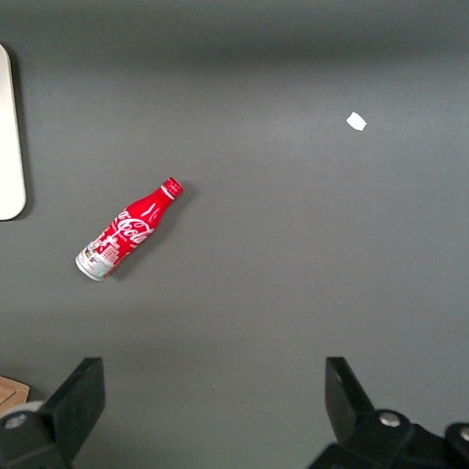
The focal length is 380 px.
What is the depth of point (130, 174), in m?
0.582
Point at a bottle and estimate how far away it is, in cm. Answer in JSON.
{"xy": [137, 222], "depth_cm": 52.5}
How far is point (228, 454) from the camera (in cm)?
63.2
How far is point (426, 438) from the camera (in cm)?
9.5
